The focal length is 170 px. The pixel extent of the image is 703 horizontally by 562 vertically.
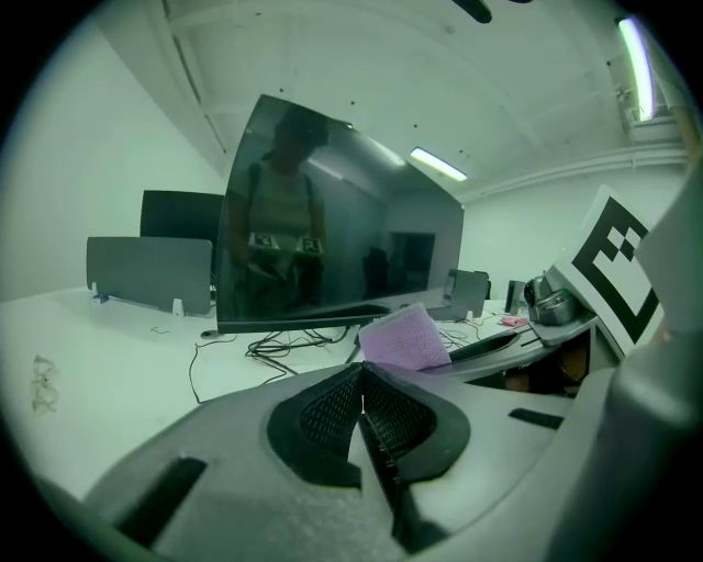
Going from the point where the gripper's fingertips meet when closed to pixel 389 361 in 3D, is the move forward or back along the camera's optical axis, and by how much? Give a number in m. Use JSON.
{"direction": "forward", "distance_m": 0.020}

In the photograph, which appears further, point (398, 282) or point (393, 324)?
point (398, 282)

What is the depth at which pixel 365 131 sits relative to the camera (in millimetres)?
2311

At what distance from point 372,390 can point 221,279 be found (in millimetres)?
218

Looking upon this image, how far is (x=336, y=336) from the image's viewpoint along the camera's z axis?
0.47m

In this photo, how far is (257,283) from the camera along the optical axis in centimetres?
20.8

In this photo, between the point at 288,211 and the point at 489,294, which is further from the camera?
the point at 489,294

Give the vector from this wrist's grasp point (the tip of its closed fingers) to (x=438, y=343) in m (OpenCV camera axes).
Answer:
(0.060, -0.001, 0.015)

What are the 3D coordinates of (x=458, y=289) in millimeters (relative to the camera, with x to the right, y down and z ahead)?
(458, 41, 682)

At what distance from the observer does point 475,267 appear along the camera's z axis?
298.6 cm

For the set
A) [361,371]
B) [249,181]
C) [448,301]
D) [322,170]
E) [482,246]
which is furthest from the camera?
[482,246]

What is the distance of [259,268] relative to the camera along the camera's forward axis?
0.21 meters

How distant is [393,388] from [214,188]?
4198 mm

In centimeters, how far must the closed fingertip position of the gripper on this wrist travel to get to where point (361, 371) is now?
1.3

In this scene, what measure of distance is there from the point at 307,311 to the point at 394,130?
331.4 centimetres

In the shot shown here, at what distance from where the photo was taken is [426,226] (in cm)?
38.2

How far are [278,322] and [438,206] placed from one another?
0.46 m

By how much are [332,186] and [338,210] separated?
0.132 ft

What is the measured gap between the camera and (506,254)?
240.0 centimetres

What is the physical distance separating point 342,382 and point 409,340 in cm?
6.8

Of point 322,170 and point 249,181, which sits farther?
point 322,170

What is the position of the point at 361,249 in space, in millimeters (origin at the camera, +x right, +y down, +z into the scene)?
(9, -54, 292)

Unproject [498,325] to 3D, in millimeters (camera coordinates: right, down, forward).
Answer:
(720, 232, 683)

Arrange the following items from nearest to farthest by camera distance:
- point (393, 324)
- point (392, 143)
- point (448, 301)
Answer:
point (393, 324) → point (448, 301) → point (392, 143)

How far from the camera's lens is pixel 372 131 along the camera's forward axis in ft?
7.51

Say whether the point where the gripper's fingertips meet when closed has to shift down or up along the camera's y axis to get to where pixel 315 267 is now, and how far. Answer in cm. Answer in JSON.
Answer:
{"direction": "up", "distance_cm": 7.3}

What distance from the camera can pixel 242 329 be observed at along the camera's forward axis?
202mm
